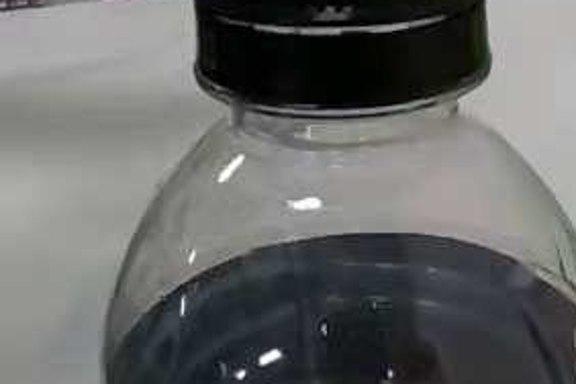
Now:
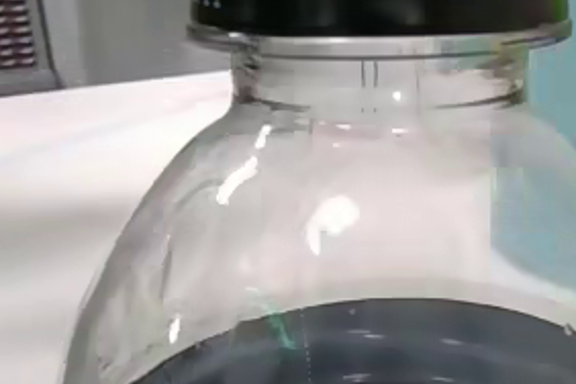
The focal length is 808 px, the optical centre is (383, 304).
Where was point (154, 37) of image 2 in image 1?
out of view
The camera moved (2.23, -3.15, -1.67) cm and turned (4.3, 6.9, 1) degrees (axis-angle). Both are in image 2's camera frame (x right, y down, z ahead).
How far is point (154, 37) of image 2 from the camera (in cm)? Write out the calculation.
Same point in image 1: out of view, so can't triangulate
Depth ≈ 158.8 cm
